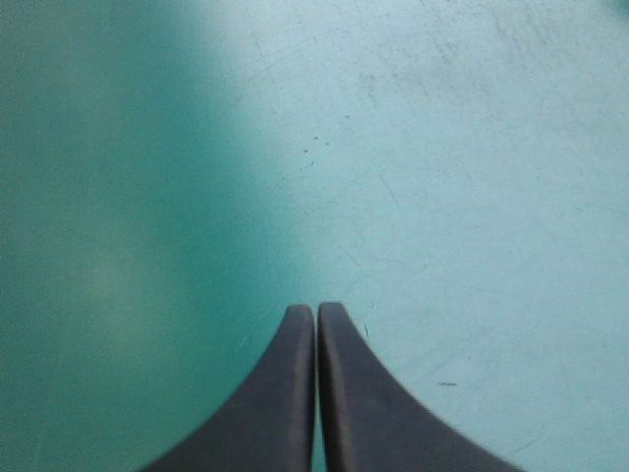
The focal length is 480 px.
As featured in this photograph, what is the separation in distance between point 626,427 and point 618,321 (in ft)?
0.176

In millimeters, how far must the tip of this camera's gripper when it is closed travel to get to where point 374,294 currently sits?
173

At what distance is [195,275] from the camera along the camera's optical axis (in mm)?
310

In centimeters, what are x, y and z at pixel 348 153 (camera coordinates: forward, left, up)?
(34.1, -2.7, 4.1)

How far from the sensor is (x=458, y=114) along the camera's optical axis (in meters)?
0.345

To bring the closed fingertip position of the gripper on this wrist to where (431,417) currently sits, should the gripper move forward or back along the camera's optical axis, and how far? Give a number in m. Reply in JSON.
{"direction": "back", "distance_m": 0.048}

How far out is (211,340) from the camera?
0.288 meters

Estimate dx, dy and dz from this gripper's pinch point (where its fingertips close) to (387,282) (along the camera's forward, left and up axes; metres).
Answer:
(0.170, -0.044, -0.011)

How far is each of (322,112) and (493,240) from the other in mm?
153

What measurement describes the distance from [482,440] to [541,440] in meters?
0.028

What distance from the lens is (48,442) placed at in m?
0.272

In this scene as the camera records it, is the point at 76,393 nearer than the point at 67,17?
Yes

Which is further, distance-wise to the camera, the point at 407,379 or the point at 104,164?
the point at 104,164

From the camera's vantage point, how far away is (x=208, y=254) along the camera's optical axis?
31.7 cm

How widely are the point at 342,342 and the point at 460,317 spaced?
7.84 inches

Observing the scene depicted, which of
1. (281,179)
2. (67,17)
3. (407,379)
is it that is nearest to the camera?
(407,379)

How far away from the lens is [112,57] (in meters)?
0.427

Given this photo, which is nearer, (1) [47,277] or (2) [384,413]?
(2) [384,413]

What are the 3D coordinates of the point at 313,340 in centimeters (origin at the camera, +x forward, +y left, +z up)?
(9.8, 0.0, -2.6)

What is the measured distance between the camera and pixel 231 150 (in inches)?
14.06

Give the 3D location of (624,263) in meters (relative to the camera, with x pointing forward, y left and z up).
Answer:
(0.278, -0.177, -0.029)

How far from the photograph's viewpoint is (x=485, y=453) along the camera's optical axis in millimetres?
61

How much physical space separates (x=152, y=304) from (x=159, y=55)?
0.226 metres

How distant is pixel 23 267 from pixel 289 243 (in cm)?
18.2

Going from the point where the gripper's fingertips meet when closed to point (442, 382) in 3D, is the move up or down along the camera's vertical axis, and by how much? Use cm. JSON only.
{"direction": "down", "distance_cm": 5.9}

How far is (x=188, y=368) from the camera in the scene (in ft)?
0.925

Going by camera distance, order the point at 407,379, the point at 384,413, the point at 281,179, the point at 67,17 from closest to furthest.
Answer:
the point at 384,413, the point at 407,379, the point at 281,179, the point at 67,17
